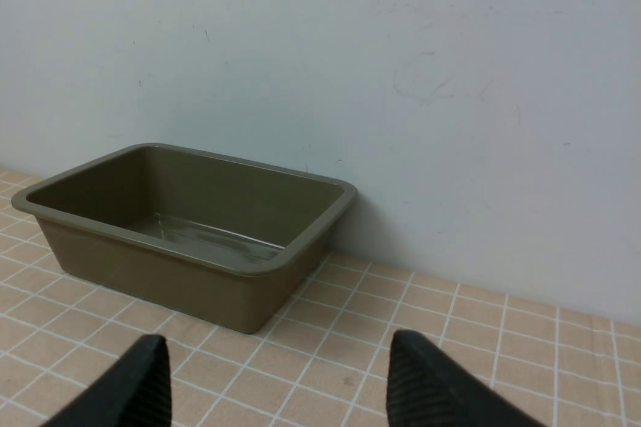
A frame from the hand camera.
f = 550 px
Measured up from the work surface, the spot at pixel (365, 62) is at 21.6 centimetres.
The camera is 31.3 centimetres above the work surface.
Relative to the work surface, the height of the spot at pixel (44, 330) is 0.0 centimetres.
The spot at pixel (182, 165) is 7.4 centimetres above the work surface.
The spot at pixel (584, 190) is 12.3 centimetres above the work surface.
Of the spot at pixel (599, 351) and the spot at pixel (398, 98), the spot at pixel (398, 98) is higher.
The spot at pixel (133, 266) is 4.6 centimetres above the work surface.
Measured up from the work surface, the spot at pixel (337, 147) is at 12.4 centimetres.
